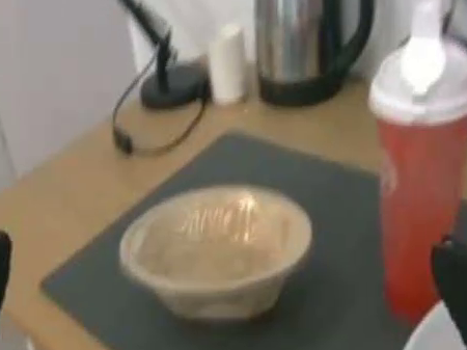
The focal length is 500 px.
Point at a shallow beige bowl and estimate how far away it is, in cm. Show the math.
Position in the image: (217, 246)
Edges: (119, 253), (308, 253)
Span in the image = 308 − 119 = 189 px
Actual span ≈ 20.5 cm
Distance from the camera = focal length × actual span / span in the image = 500 × 20.5 / 189 = 54.2 cm
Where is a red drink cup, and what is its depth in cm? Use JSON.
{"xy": [426, 177], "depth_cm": 42.8}
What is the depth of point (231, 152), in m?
0.822
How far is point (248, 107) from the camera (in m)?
0.934
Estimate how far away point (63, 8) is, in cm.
132.0
